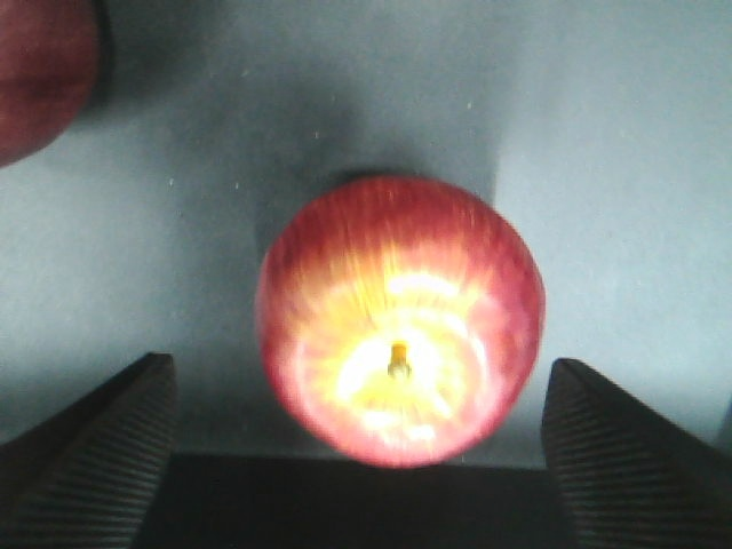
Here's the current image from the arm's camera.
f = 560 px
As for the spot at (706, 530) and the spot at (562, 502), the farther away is the spot at (562, 502).
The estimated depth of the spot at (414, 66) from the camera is 18 centimetres.
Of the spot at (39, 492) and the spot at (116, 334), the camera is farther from the spot at (116, 334).
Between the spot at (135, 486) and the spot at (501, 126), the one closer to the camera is the spot at (135, 486).
